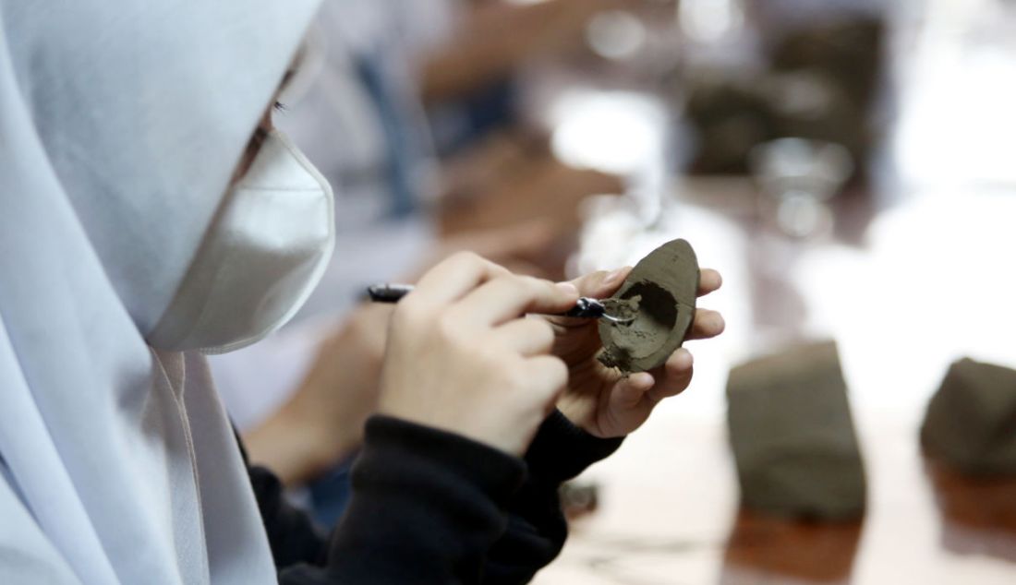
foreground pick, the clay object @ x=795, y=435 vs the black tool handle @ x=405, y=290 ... black tool handle
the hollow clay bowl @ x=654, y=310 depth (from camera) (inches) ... 44.4
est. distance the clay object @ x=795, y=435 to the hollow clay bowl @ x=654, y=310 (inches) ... 11.0
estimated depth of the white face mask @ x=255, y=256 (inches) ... 41.7
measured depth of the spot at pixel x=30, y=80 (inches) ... 39.0
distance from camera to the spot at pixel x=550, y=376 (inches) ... 39.8
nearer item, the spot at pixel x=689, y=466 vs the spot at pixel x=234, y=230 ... spot at pixel x=234, y=230
